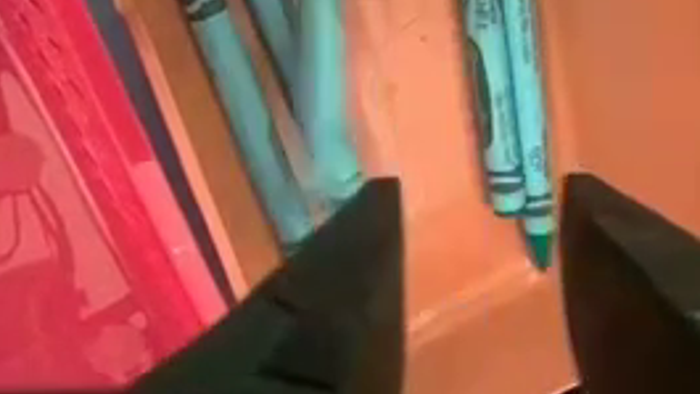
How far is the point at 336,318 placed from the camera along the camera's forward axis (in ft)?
0.234

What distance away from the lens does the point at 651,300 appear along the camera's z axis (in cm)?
7.6

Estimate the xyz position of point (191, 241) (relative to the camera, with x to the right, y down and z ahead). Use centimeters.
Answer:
(-2.3, 0.6, 13.2)

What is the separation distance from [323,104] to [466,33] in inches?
1.51

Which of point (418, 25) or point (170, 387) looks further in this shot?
point (418, 25)

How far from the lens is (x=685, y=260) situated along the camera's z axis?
80 mm

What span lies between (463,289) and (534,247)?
2.2 cm

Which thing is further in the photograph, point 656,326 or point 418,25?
point 418,25

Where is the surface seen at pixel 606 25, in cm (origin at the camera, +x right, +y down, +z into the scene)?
(5.7, -3.8, 18.7)

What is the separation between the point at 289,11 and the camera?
176mm

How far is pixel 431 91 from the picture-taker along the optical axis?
20.1 cm

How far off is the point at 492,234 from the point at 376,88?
0.176ft

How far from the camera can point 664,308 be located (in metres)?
0.074

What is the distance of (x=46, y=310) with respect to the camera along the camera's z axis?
18.7 centimetres

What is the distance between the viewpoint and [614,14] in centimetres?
18.2

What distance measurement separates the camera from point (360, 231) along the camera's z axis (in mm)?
89

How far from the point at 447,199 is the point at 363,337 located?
0.145m

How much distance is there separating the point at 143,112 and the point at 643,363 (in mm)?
128

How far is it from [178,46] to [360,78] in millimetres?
42

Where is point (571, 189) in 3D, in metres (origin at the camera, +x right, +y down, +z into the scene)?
(0.026, -0.001, 0.101)
